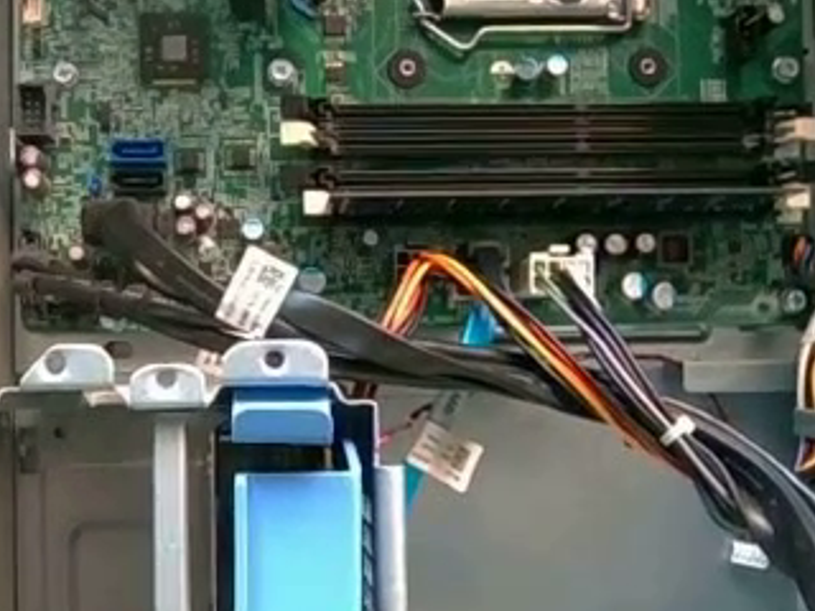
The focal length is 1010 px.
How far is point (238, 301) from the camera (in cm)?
23.9
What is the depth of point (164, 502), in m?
0.168
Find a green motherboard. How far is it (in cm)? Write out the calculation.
Location: (141, 49)
Edge pixels: (19, 43), (803, 43)
Span in pixels = 803 - 19 = 784 px
True span: about 24.3 cm
Depth = focal length * true span / span in pixels = 1010 * 24.3 / 784 = 31.3 cm
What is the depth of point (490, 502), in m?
0.326
